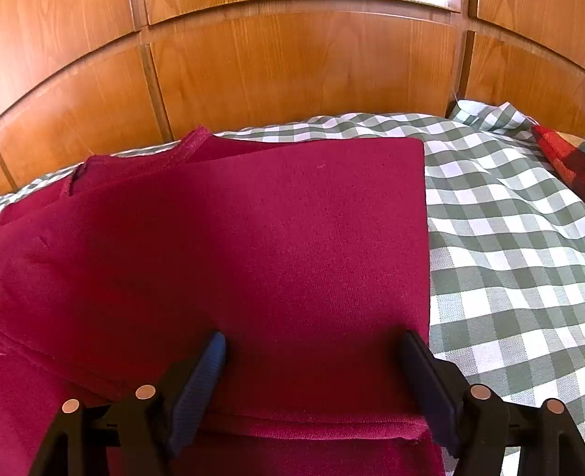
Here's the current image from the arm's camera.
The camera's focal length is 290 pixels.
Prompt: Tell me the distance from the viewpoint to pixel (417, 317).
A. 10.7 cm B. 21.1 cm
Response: A.

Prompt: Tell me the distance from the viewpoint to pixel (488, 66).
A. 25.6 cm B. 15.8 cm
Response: A.

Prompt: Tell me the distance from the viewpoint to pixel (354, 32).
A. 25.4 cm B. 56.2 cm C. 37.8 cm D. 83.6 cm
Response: A.

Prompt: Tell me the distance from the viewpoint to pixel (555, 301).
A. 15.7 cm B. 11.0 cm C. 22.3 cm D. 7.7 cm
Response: B.

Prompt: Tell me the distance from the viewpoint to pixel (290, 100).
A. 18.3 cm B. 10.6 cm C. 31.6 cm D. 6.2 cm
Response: C.

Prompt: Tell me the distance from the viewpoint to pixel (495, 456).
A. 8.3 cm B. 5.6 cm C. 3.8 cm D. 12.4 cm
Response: C.

